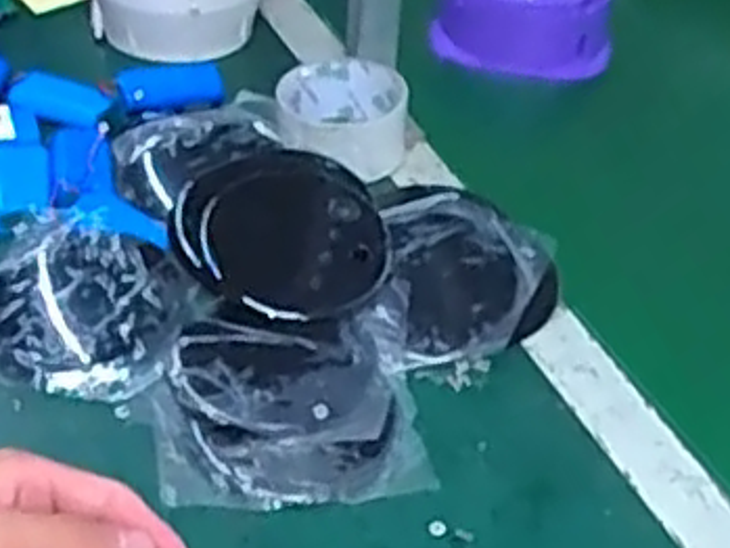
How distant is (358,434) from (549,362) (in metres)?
0.12

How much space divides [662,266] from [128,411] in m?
0.54

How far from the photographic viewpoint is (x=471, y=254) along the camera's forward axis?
2.165 ft

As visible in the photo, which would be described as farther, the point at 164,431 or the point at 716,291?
the point at 716,291

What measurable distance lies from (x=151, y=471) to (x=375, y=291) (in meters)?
0.16

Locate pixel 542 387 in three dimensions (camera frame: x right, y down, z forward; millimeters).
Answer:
(91, 58, 618)

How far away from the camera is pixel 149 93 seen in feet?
2.61

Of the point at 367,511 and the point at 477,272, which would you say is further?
the point at 477,272

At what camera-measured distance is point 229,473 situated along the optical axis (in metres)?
0.55

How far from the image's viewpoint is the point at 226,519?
1.747ft

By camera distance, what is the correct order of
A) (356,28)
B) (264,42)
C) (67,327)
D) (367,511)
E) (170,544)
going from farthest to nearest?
(264,42), (356,28), (67,327), (367,511), (170,544)

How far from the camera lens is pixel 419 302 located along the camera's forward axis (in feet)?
2.11

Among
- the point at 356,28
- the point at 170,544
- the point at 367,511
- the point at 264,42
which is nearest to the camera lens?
the point at 170,544

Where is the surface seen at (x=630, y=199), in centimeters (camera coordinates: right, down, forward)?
(22.0, -6.2, 99.4)

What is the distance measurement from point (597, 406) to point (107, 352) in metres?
0.25

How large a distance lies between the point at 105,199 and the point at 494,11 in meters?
0.36

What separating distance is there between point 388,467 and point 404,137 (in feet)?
0.94

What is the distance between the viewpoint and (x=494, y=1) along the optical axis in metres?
0.90

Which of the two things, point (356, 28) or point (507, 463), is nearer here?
point (507, 463)

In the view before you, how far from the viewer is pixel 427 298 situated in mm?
645

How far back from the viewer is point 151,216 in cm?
68.4

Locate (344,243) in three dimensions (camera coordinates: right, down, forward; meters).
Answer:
(-0.012, -0.017, 0.658)

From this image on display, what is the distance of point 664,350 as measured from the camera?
3.214ft
